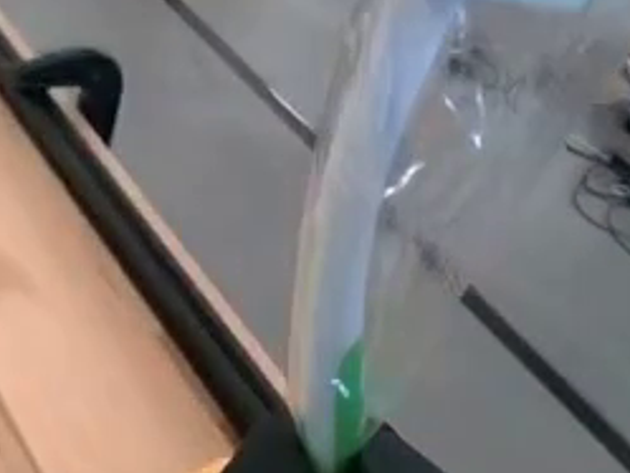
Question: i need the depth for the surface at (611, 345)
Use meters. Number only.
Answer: 2.16

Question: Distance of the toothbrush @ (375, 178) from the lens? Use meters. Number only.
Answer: 0.09

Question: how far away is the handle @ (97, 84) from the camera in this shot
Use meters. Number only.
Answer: 0.54

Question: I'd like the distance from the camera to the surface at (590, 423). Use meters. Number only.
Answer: 1.89

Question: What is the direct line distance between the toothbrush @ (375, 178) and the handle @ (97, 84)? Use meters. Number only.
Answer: 0.49

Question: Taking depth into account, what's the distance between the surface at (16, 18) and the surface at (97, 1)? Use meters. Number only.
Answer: 0.33

